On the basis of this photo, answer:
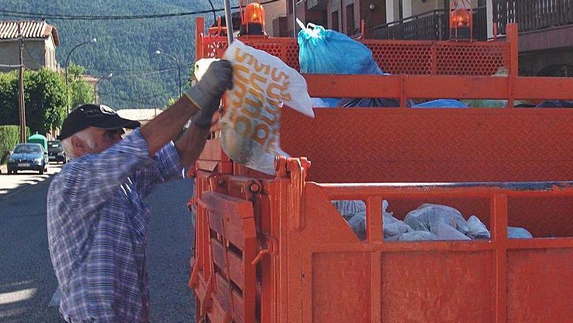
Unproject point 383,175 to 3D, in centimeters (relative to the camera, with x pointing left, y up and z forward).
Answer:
(-51, -7, 400)

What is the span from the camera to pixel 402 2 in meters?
26.5

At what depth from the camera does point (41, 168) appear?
38.2m

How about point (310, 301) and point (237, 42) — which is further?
point (237, 42)

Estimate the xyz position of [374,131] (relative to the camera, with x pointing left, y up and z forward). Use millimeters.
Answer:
(-449, 153, 3941)

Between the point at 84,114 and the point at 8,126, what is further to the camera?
the point at 8,126

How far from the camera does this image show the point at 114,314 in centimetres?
278

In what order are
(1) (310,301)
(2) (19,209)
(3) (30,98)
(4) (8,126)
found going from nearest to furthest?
(1) (310,301)
(2) (19,209)
(4) (8,126)
(3) (30,98)

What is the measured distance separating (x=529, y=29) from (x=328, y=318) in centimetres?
1500

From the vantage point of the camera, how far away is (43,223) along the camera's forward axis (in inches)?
631

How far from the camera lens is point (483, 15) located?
64.2ft

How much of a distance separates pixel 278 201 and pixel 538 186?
86 cm

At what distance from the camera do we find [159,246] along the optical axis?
1184 centimetres

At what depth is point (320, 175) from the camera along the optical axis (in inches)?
157

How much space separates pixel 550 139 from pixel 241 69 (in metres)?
1.88

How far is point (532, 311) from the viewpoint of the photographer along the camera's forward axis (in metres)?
2.50

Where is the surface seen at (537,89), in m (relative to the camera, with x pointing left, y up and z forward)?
(-1.28, 0.37, 3.94)

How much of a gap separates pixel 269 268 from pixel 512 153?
1978 millimetres

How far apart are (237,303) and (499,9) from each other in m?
15.5

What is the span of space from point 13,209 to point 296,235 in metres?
18.8

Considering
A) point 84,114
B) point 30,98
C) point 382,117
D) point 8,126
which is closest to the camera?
point 84,114

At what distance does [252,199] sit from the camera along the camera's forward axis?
278cm
